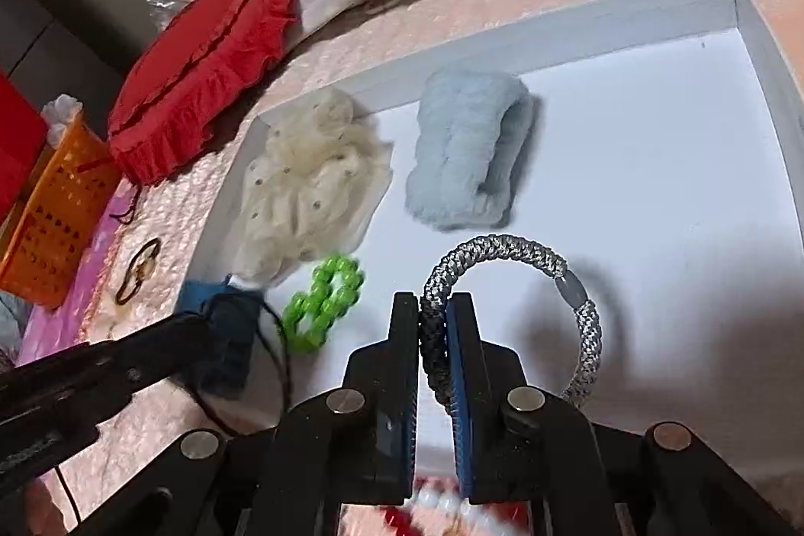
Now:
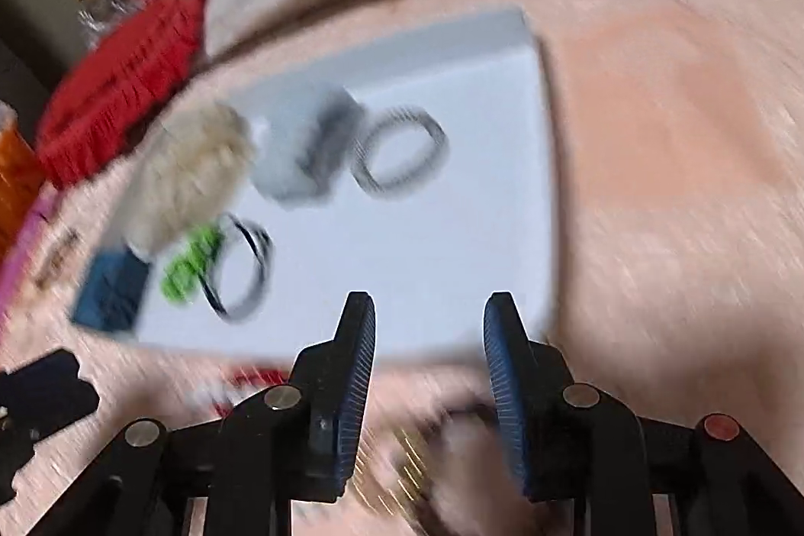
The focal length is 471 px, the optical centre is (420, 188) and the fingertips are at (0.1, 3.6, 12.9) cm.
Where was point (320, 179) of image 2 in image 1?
[502, 199]
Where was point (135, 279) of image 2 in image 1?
[241, 319]
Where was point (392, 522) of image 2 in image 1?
out of view
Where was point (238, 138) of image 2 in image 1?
[366, 137]
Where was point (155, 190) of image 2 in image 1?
[260, 202]
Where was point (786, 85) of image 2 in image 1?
out of view
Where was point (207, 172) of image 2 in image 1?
[330, 181]
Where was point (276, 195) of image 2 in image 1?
[435, 221]
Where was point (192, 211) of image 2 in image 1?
[313, 234]
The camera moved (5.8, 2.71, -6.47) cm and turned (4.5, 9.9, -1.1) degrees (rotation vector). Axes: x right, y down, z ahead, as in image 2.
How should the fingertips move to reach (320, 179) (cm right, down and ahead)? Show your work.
In image 1: (502, 199)
Lens distortion: small
Corrected for the turn = (502, 199) rotated by (-4.5, -9.9, 1.1) degrees = (419, 237)
Parallax in x = 419 - 320 = 99 px
Pixels from centre = 419 - 420 = -1 px
Depth = (focal length * move right - pixels from centre * move ahead) / parallax = (471 * 5.8 - (-1) * (-6.47)) / 99 = (2731.8 - 6.47) / 99 = 2725.33 / 99 = 27.5 cm
Right of the camera = (x - centre x) * depth / focal length = (320 - 420) * 27.5 / 471 = -5.8 cm
Down from the camera = (y - centre y) * depth / focal length = (179 - 188) * 27.5 / 471 = -0.5 cm
Offset = (right, down, depth) - fingertips = (-5.8, -0.5, 27.5) - (0.1, 3.6, 12.9) = (-5.9, -4.1, 14.6) cm
Between the fingers? no
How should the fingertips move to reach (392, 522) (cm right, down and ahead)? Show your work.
In image 1: out of view, so can't triangulate
Depth ~ 15.2 cm
Right of the camera ~ -1.1 cm
Down from the camera ~ 13.2 cm
Offset = (right, down, depth) - fingertips = (-1.1, 13.2, 15.2) - (0.1, 3.6, 12.9) = (-1.2, 9.6, 2.3) cm
Between the fingers? no
